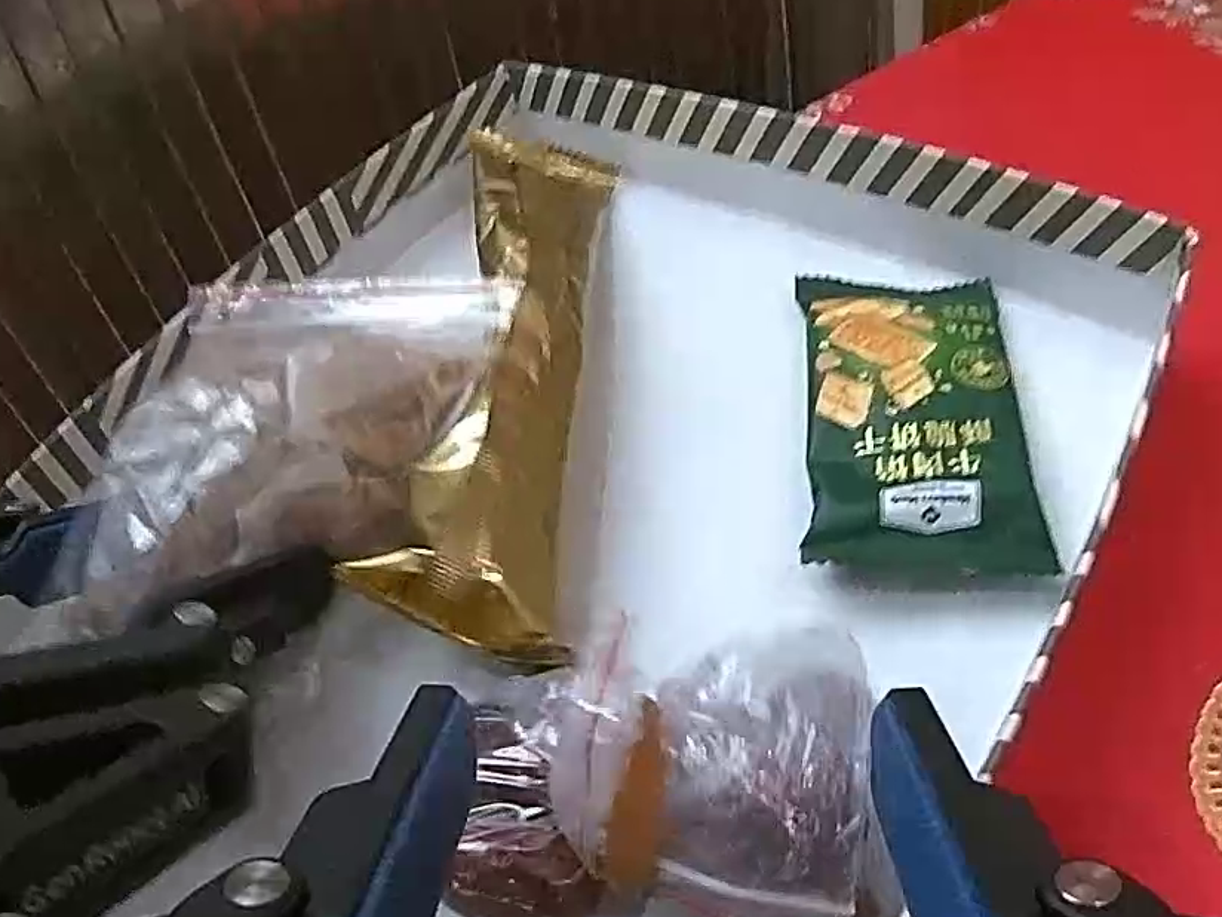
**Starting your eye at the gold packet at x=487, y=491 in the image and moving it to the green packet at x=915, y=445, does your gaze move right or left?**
Right

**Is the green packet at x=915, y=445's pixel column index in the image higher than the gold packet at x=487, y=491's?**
Yes

